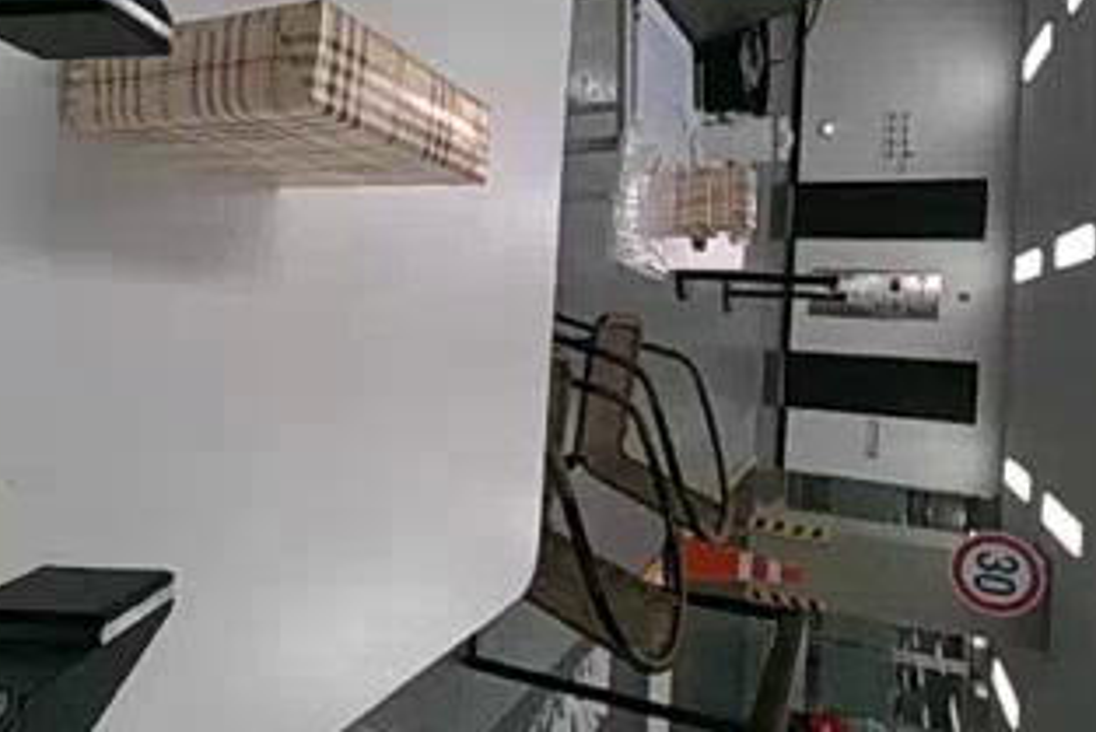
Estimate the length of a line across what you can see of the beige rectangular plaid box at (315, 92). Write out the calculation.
True span ~ 13.3 cm
Edge pixels: (61, 92), (467, 92)
Apparent span = 467 - 61 = 406 px
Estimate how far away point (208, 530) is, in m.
0.317
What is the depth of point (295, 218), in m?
0.355
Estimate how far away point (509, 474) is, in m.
0.588
